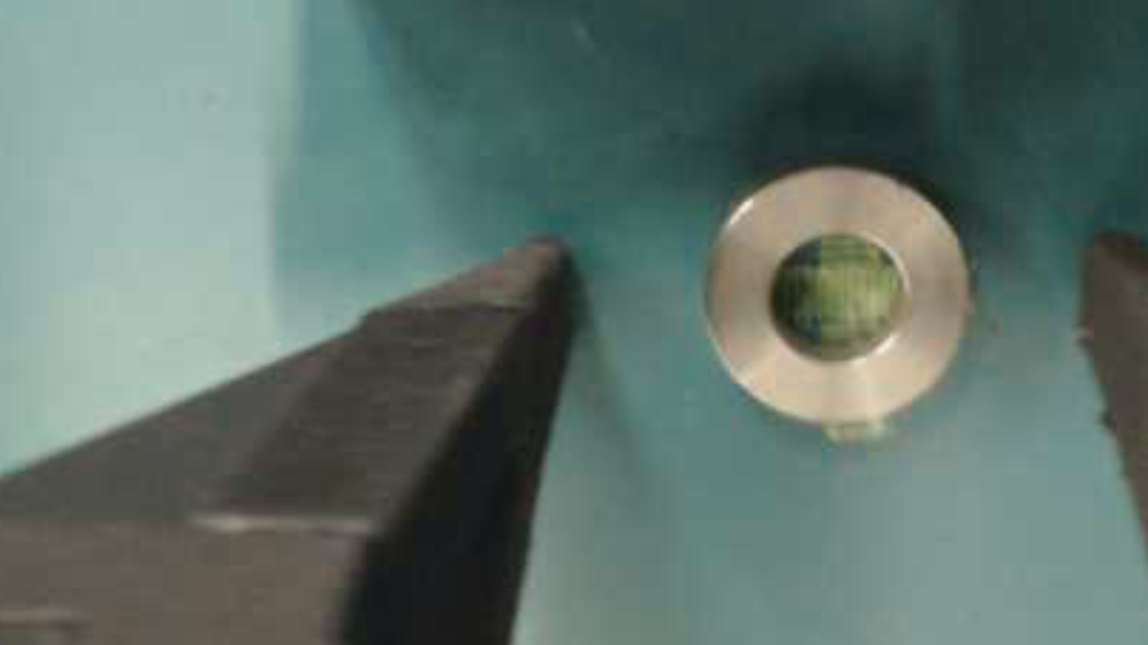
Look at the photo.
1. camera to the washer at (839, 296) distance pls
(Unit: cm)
16.8 cm.
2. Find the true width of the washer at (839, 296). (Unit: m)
0.024 m.
